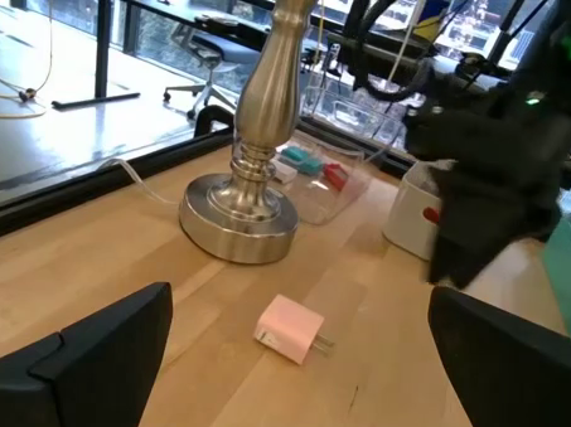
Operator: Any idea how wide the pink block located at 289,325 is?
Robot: It measures about 4.5 cm.
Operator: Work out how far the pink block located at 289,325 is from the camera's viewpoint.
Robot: About 32.4 cm.
